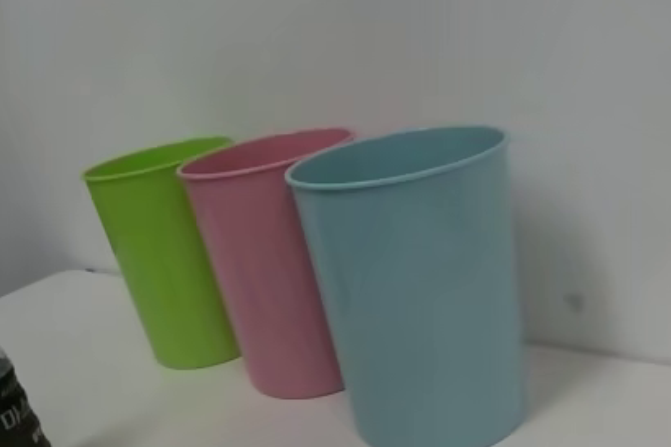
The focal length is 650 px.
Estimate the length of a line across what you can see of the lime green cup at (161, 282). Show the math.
Real size ≈ 25.6 cm
Edge pixels: (156, 148), (165, 366)
Apparent size = sqrt((165 - 156)^2 + (366 - 148)^2) = 218 px
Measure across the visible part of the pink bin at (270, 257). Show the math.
Real size ≈ 25.2 cm
Edge pixels: (255, 387), (266, 139)
Apparent size = sqrt((266 - 255)^2 + (387 - 139)^2) = 248 px
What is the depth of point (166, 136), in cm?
80.7
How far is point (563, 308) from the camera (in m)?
0.593
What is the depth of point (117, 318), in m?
0.878
